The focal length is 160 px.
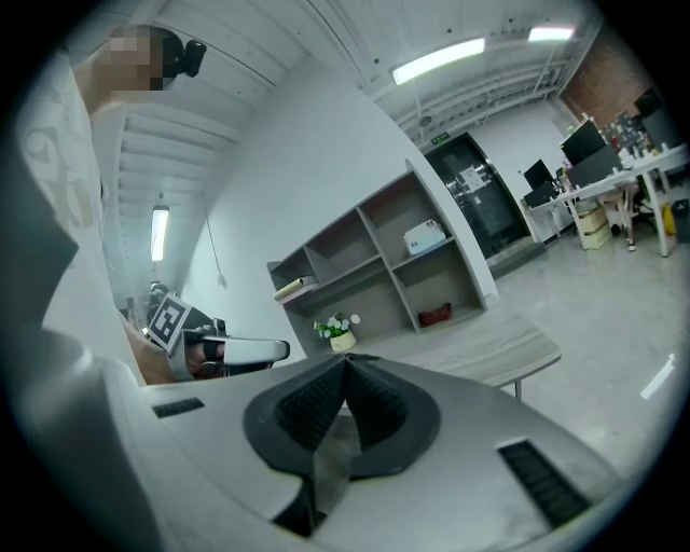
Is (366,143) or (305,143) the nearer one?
(366,143)

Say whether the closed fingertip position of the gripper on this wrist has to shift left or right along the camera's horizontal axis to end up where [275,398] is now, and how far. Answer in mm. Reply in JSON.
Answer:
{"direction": "left", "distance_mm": 21}

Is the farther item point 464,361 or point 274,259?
point 274,259

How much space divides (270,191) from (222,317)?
160.5 centimetres

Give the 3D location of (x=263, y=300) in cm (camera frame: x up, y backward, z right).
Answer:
(-22.1, -118.5, -64.8)

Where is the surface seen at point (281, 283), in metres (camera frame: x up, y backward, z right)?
(-0.064, -0.923, -0.381)

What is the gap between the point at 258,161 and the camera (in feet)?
3.468

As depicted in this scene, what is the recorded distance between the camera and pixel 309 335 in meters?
0.923

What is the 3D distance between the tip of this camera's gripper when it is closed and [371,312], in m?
0.705

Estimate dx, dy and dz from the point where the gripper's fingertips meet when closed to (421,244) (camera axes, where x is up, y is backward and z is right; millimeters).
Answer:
(152, -431, 270)

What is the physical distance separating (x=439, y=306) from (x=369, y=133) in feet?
2.937

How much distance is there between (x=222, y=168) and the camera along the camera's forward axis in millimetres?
1350

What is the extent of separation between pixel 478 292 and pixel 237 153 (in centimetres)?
207.9

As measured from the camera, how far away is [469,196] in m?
2.489

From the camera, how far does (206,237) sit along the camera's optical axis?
64.82 inches

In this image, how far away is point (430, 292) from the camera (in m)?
0.647

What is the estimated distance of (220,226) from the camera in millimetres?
1424

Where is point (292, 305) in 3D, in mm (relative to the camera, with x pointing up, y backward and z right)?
(-200, -932, -319)

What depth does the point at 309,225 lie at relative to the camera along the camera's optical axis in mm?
893

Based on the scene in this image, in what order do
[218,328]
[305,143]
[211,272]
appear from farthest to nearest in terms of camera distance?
[211,272] → [305,143] → [218,328]

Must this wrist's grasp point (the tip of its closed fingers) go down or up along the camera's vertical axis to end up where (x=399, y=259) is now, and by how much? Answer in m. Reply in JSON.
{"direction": "up", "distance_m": 0.110}

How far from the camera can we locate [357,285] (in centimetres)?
79.9

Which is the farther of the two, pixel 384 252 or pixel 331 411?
pixel 384 252

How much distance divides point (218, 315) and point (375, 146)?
2363 mm

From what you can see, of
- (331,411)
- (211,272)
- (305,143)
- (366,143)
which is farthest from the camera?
(211,272)

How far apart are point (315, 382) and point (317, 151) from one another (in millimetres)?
1067

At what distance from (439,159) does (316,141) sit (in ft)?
10.078
